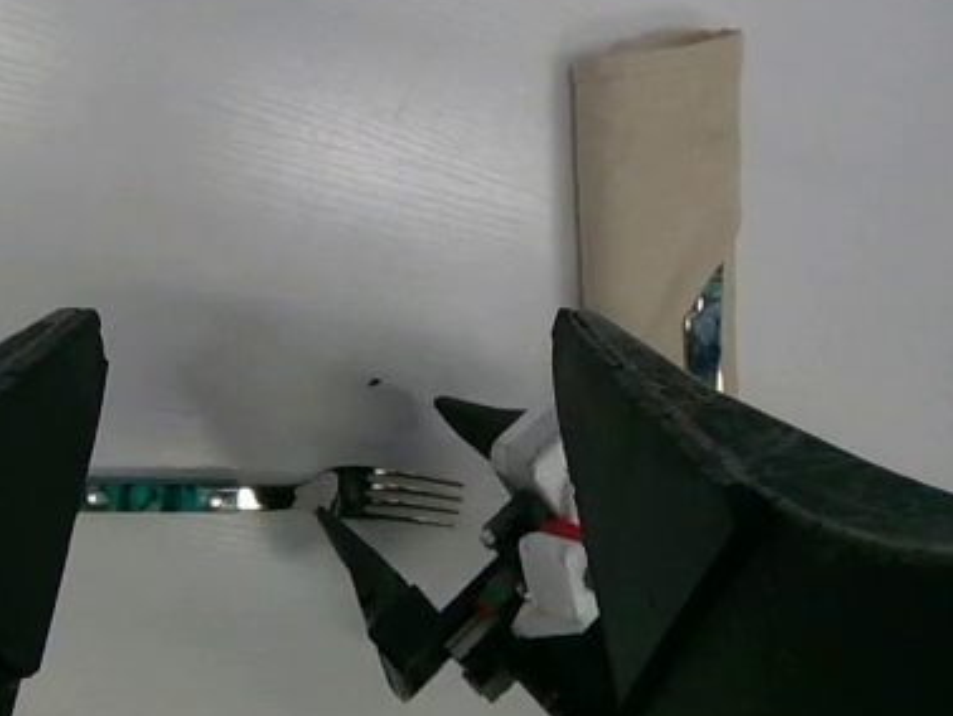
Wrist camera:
> In the direction the gripper is pointing, how far off is the napkin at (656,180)? Roughly is fine.
22 centimetres
> I need to center on the napkin. Shift left or right?
right
